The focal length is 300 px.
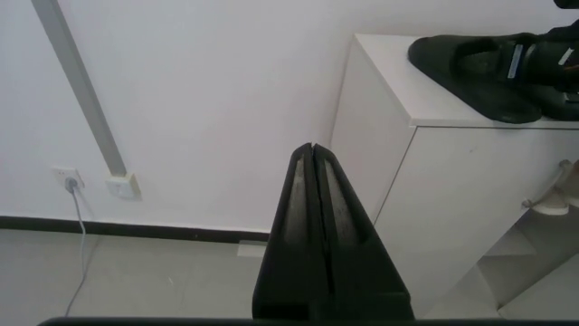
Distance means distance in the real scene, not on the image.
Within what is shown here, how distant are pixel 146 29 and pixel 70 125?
0.273 m

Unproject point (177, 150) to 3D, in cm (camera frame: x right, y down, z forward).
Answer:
(-23.1, -3.4, 61.4)

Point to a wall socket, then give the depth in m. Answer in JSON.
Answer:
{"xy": [69, 177], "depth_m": 0.673}

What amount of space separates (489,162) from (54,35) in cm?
63.1

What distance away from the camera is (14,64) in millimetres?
505

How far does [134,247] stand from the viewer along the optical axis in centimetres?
78.6

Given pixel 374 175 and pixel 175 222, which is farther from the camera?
pixel 175 222

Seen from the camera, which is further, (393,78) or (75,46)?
(75,46)

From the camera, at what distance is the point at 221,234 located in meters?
0.785

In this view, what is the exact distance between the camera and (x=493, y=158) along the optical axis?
0.297 metres

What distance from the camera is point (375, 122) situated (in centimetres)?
33.2

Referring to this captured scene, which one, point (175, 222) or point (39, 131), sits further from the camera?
point (175, 222)

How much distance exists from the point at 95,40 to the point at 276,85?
0.302 meters

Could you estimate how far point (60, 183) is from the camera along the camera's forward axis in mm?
686

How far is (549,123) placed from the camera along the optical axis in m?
0.278

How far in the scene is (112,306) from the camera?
0.696 metres

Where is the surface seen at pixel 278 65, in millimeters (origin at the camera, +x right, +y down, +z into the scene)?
(-18, -170, 496)

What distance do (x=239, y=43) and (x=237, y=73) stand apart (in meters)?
0.051
